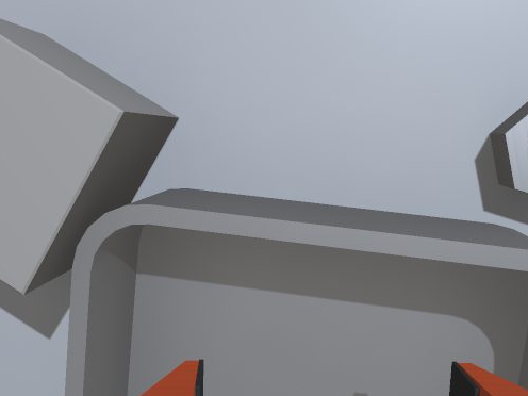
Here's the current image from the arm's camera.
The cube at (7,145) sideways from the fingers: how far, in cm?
Best guess: 8.8 centimetres left.
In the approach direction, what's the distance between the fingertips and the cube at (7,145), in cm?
Something like 2.5 centimetres.
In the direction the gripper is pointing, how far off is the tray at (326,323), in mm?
About 67 millimetres, forward only.
